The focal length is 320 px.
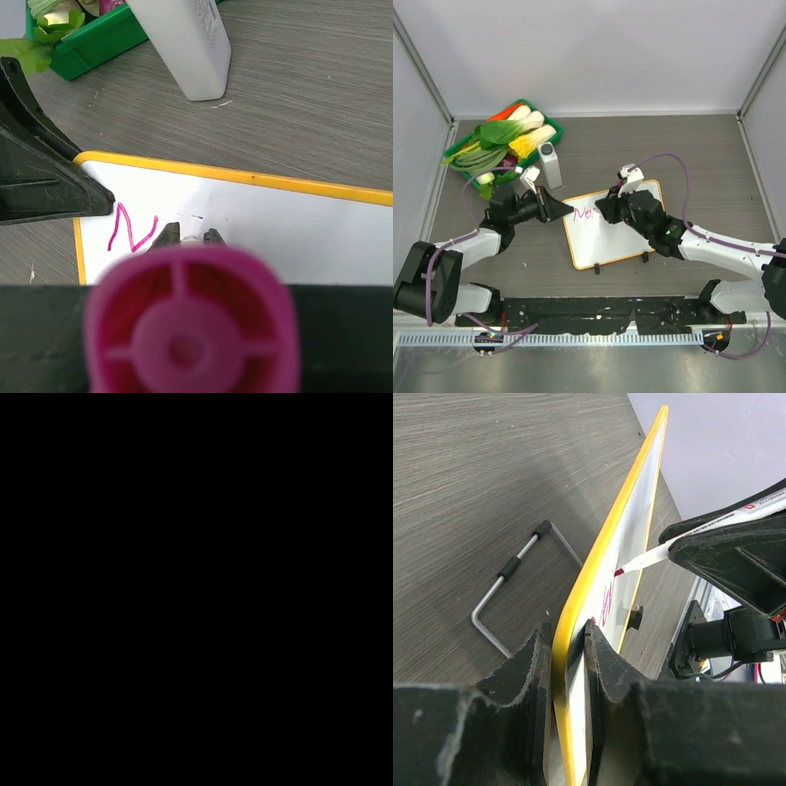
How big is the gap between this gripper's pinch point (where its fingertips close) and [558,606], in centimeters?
18.3

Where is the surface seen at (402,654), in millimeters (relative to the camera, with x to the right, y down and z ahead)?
(-120, 42, 200)

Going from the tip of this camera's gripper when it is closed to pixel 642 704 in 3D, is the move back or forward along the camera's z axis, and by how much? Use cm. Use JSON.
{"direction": "back", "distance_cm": 11.3}

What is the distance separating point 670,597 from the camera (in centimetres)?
57.1

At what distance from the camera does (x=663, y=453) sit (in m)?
0.709

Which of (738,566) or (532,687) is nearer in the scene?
(532,687)

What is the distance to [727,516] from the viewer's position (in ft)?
0.598

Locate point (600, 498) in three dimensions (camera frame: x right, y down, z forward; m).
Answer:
(0.015, -0.129, 0.459)

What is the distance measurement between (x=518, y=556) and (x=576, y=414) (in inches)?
11.28

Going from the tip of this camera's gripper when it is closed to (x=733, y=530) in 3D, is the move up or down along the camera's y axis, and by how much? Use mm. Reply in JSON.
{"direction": "up", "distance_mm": 51}

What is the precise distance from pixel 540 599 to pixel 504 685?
238 mm

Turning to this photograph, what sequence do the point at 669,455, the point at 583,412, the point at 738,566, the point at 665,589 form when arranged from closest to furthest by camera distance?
the point at 738,566 < the point at 583,412 < the point at 665,589 < the point at 669,455

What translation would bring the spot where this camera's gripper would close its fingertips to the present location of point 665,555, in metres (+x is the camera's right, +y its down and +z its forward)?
(0.054, -0.039, 0.040)

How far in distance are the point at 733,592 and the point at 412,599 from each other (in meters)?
0.209

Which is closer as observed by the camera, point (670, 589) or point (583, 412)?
point (583, 412)

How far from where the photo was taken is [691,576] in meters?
0.688

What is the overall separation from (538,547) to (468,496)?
84 mm

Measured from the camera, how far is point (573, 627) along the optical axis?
11.9cm

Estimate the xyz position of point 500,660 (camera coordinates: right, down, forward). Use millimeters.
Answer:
(-72, 58, 258)

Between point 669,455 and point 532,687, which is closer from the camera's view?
point 532,687

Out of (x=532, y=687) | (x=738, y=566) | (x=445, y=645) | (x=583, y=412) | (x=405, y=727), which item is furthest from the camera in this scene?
(x=583, y=412)

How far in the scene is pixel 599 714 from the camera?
0.065 m

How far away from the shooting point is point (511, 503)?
0.314 meters

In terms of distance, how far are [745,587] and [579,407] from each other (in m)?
0.407

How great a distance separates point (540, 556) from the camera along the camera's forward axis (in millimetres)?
328

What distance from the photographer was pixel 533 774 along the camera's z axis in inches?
2.84

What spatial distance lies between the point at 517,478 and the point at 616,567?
183mm
